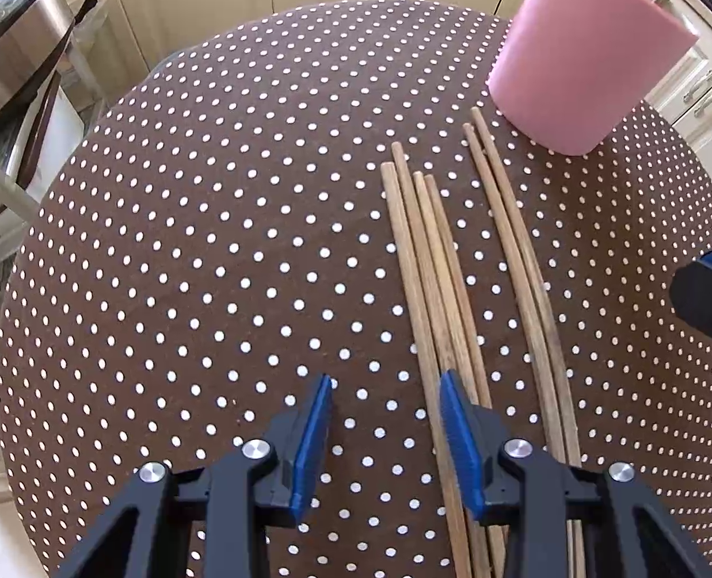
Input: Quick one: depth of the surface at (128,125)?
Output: 14 cm
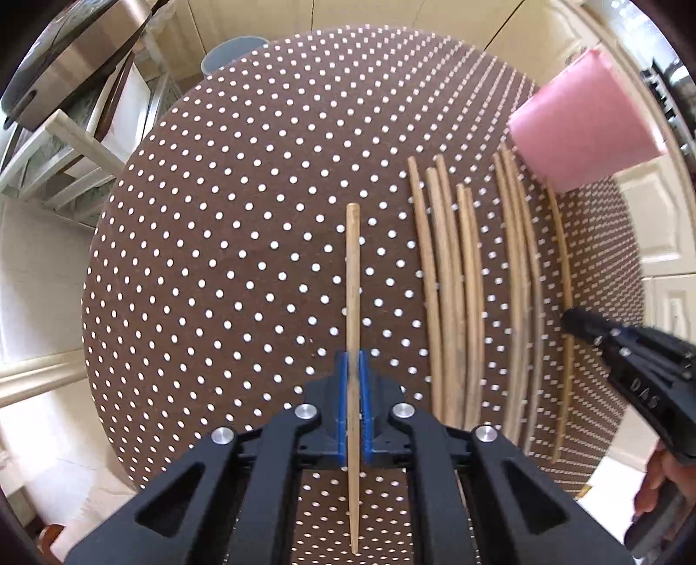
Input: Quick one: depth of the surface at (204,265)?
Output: 10 cm
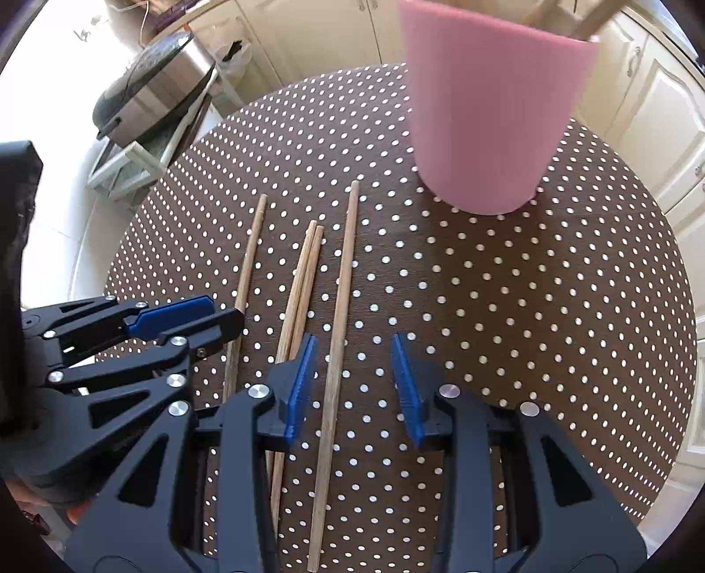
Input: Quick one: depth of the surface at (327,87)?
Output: 20 cm
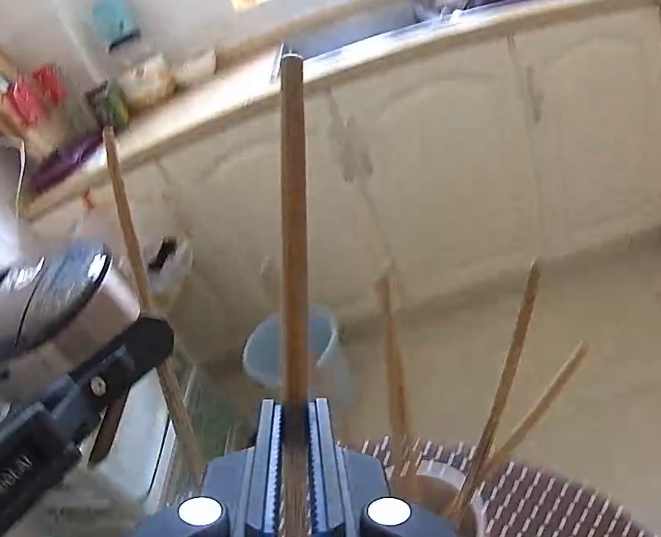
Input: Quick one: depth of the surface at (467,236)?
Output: 126 cm
